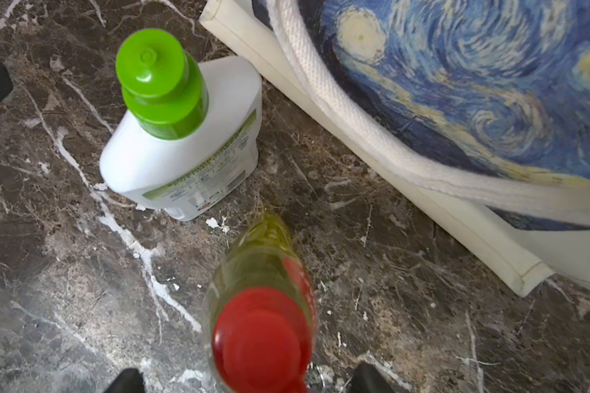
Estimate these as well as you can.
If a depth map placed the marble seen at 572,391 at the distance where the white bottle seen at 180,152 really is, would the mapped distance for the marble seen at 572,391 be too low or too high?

Too low.

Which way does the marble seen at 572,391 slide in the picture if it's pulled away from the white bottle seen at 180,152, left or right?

Right.

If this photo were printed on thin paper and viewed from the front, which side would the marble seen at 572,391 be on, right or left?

Right.

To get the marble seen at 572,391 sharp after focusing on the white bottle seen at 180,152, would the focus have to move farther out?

Yes.

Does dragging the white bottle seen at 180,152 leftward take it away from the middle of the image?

Yes.

